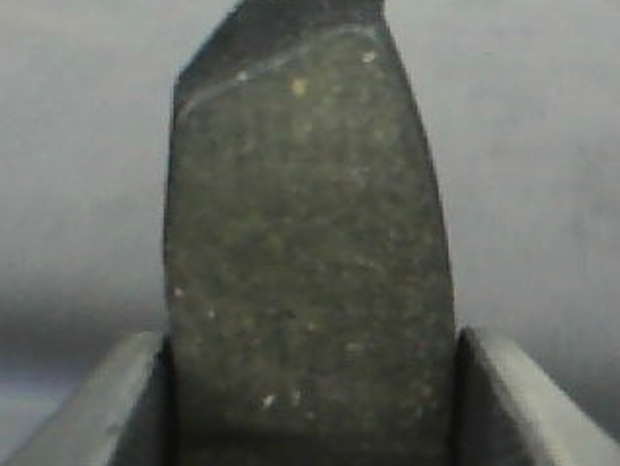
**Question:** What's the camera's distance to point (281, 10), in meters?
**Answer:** roughly 0.118 m

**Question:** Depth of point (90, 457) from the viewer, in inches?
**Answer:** roughly 3.4 in

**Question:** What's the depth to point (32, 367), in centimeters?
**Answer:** roughly 49.5 cm

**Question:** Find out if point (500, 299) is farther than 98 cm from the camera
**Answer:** no

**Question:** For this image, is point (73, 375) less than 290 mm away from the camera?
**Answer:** no

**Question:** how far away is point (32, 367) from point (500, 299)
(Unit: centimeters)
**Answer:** roughly 23.8 cm

